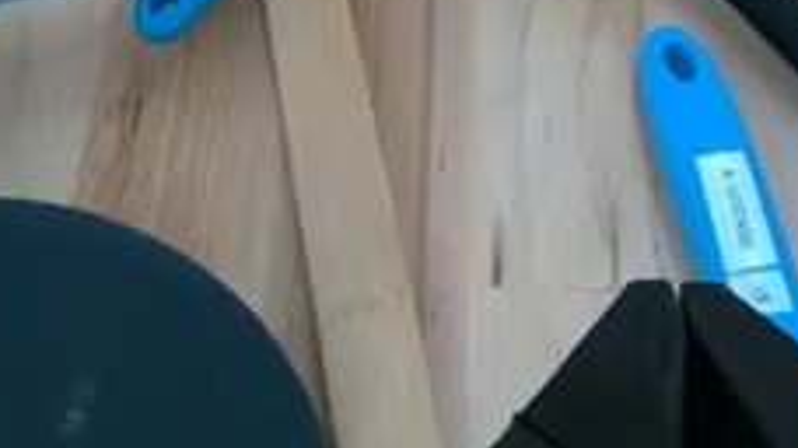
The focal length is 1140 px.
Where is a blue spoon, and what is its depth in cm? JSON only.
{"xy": [705, 152], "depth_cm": 26.0}
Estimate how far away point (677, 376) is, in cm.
8.2
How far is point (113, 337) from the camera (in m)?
0.20
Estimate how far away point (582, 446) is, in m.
0.07
